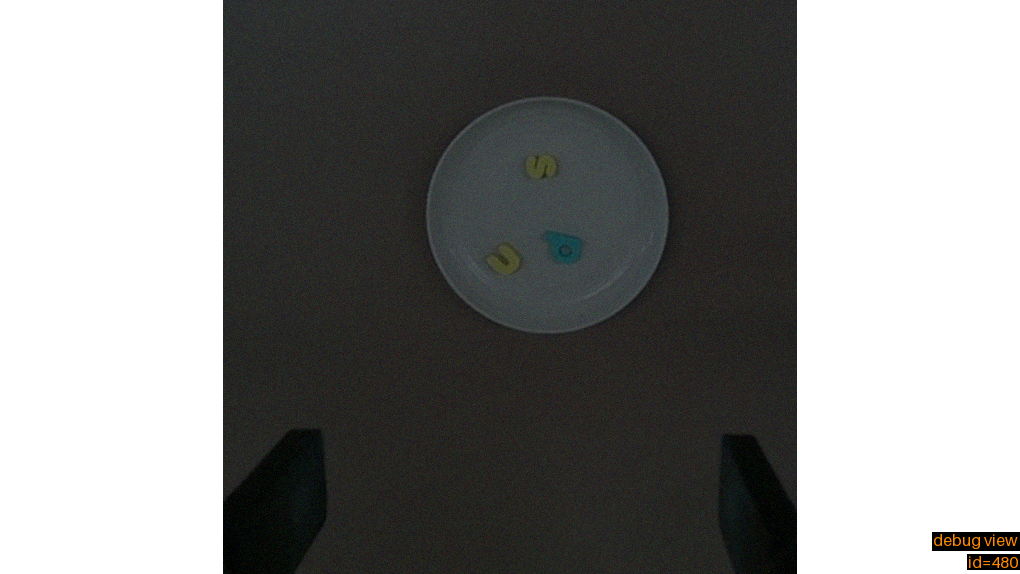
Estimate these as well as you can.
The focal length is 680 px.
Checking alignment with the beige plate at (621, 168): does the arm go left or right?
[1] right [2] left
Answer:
[1]
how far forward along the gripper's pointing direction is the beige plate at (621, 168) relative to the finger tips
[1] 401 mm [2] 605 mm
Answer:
[1]
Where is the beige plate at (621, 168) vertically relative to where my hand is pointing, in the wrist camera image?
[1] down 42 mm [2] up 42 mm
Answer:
[2]
